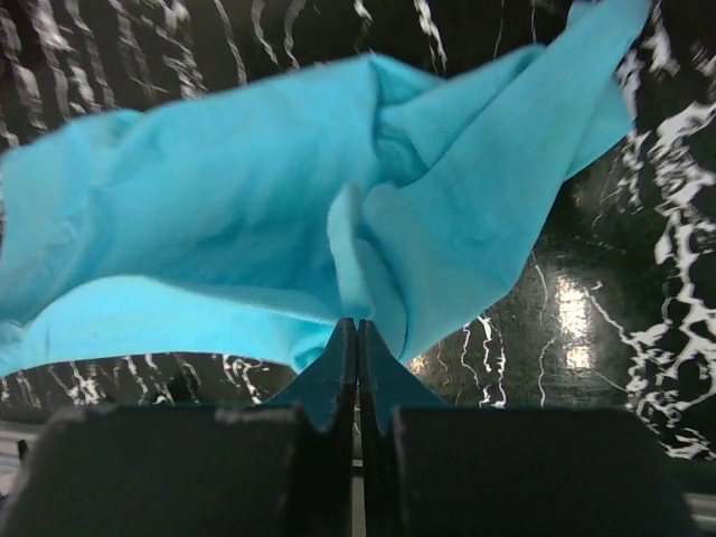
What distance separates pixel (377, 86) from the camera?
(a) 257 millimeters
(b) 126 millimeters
(a)
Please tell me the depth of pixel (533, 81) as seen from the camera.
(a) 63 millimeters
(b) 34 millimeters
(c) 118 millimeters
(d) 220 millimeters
(d)
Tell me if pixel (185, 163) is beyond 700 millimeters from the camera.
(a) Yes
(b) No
(b)
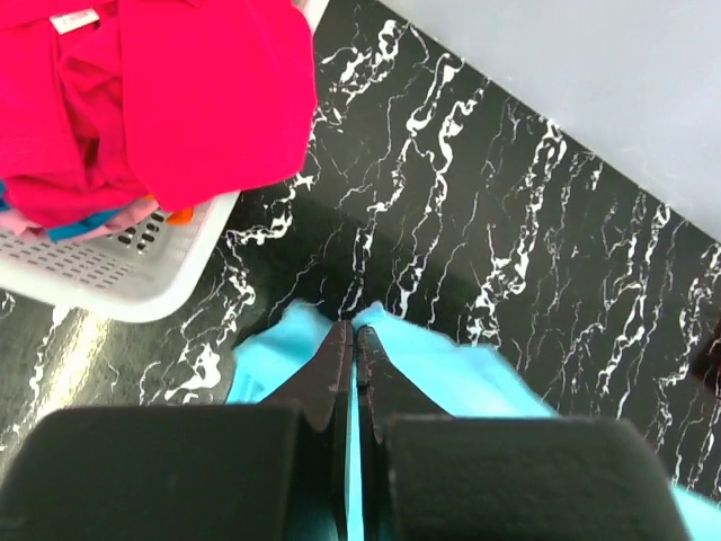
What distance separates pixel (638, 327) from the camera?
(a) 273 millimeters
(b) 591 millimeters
(b)
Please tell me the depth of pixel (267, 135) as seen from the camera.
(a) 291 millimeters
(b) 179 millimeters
(a)
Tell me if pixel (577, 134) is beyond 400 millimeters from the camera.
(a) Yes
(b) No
(a)
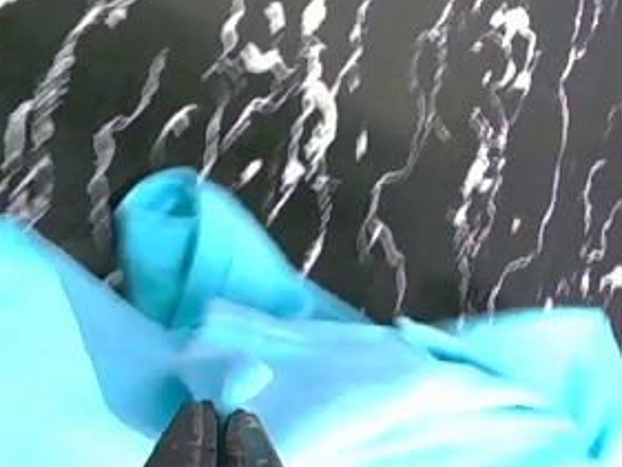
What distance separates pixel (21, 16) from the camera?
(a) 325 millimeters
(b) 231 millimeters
(a)
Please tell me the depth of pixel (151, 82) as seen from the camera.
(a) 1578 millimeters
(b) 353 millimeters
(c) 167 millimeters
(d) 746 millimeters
(b)
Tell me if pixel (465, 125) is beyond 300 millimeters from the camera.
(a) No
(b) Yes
(b)
